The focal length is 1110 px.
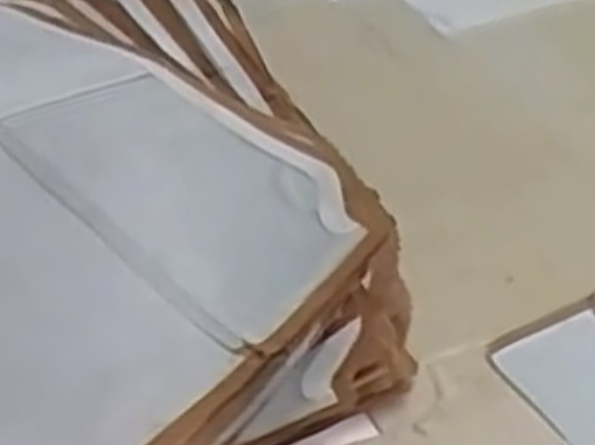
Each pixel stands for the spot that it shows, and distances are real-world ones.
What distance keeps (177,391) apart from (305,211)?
0.435 ft

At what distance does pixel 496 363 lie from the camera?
0.598 meters

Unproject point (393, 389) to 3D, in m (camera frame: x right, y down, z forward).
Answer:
(0.048, 0.083, 0.564)

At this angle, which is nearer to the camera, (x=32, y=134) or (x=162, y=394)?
(x=162, y=394)

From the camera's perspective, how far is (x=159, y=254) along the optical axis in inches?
22.13

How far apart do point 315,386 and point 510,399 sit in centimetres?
11.6

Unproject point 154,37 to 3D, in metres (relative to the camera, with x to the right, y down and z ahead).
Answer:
(-0.097, -0.126, 0.755)

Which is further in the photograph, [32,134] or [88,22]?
[88,22]

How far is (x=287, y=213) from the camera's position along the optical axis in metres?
0.594

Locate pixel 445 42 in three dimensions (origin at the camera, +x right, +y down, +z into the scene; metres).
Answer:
(0.122, -0.148, 0.900)

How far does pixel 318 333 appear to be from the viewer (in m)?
0.529

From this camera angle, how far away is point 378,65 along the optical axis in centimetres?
91.5

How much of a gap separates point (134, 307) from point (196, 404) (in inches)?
2.34

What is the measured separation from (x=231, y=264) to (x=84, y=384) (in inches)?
4.02

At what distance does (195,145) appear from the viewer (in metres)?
0.631

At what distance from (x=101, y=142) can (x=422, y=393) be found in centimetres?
21.7

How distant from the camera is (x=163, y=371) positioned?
506 millimetres

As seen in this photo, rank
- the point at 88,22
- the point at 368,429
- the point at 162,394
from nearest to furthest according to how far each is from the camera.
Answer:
the point at 162,394
the point at 368,429
the point at 88,22

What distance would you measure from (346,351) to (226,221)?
0.098 metres

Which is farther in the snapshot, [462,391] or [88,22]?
[88,22]

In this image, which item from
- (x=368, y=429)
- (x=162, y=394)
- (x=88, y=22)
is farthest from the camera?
(x=88, y=22)

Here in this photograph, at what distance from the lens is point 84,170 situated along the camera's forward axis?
23.28 inches
